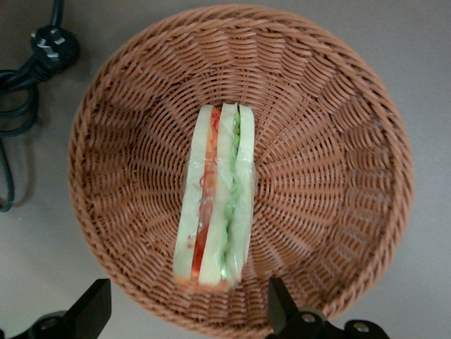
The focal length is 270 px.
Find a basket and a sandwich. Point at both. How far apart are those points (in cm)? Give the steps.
Basket: pixel (338, 141), depth ~ 25.6 cm
Sandwich: pixel (215, 198), depth ~ 19.2 cm
Offset across the image ~ 12.2 cm
Depth offset = 25.6 - 19.2 = 6.4 cm
Straight-line distance = sqrt(offset across the image**2 + depth offset**2) = sqrt(12.2**2 + 6.4**2) = 13.8 cm
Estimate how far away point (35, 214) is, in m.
0.331
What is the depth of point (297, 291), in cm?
26.7
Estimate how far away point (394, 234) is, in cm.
22.4
